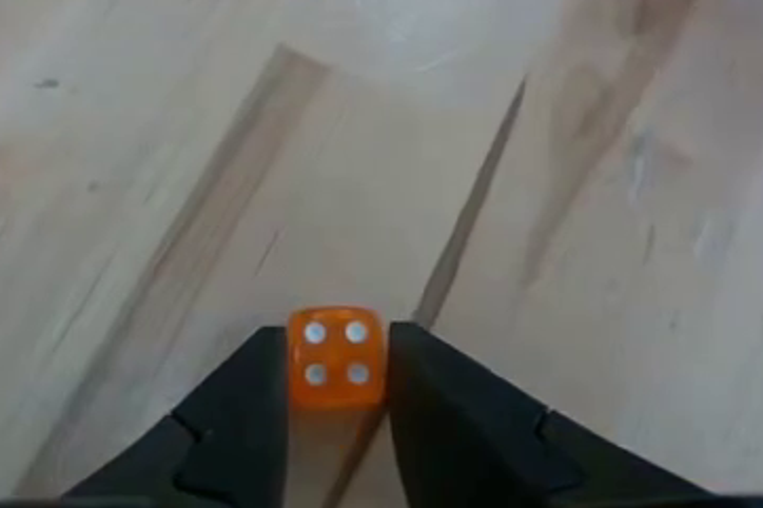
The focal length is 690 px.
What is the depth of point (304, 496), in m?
0.106
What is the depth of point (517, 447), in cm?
6.7
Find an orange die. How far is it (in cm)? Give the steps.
Position in the image: (338, 334)
Endpoints: (337, 306), (337, 407)
Apparent span = 407 - 306 = 101 px
True span: about 1.5 cm
Distance = focal length * true span / apparent span = 690 * 1.5 / 101 = 10.2 cm
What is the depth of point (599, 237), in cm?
11.8
